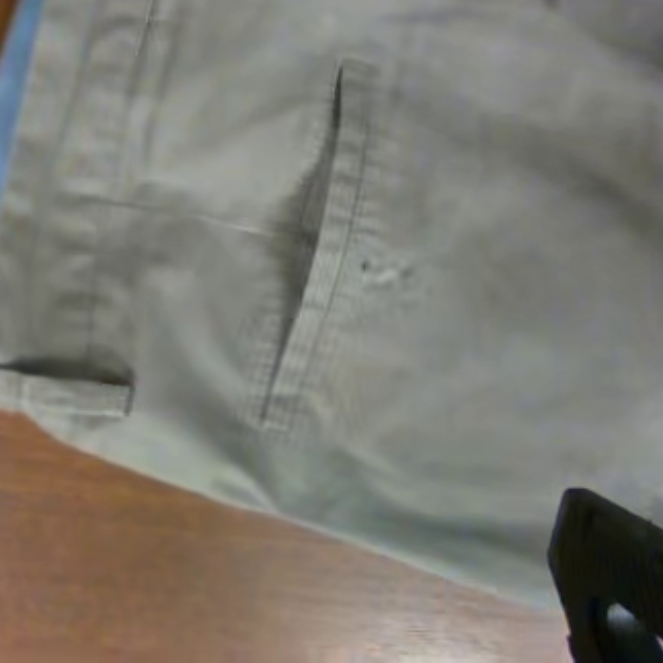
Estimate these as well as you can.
[request] The fabric @ <432, 263>, relative to the gripper: left side or right side?
A. left
B. right
[reply] B
[request] How far away along the pointing direction is the fabric @ <432, 263> from the gripper fingertips?
A. 4.9 inches
B. 7.0 inches
C. 3.4 inches
[reply] B
